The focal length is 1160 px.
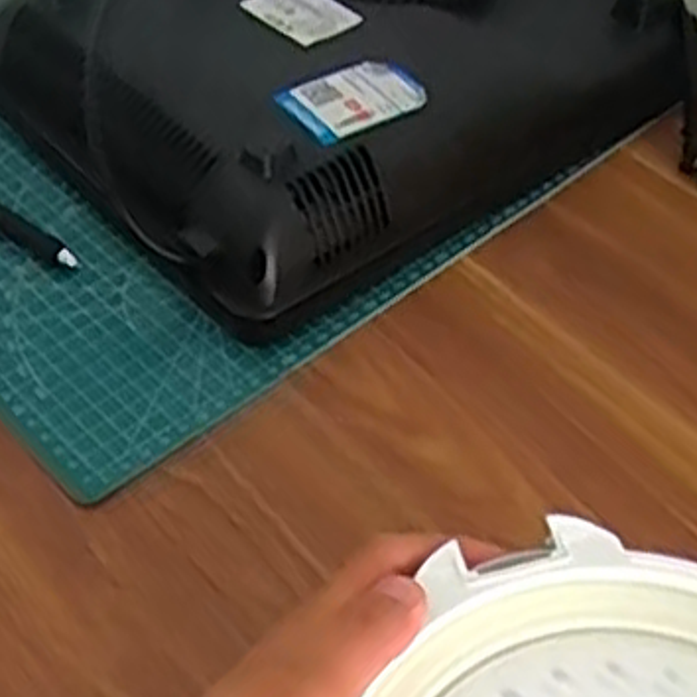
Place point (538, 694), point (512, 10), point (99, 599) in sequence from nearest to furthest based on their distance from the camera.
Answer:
point (538, 694)
point (99, 599)
point (512, 10)

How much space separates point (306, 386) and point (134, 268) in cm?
11.0

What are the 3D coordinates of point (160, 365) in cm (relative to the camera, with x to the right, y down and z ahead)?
(-8.3, 0.7, 50.5)

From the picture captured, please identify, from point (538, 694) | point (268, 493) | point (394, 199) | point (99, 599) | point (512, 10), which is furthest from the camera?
point (512, 10)

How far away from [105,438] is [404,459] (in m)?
0.124

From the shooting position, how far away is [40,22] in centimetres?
61.0

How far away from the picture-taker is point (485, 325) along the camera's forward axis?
53.2 cm

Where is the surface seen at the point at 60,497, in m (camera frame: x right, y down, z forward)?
(-0.115, 0.059, 0.456)

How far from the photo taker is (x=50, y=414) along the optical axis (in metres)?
0.484

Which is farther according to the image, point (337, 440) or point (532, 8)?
point (532, 8)

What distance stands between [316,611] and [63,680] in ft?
0.351

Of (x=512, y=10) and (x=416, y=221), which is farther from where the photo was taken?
(x=512, y=10)

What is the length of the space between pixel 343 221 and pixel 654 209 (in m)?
0.174

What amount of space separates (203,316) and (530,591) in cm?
21.8

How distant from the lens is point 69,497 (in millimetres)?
457

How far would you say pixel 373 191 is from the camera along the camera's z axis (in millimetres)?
537

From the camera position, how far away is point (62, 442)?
1.559 ft

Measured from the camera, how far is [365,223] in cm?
53.6

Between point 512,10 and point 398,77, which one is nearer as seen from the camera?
point 398,77

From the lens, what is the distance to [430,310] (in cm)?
53.7

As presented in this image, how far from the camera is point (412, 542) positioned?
371 mm

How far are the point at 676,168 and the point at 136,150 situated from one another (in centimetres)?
28.3

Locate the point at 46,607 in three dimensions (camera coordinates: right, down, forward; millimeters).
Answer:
(-110, 95, 419)
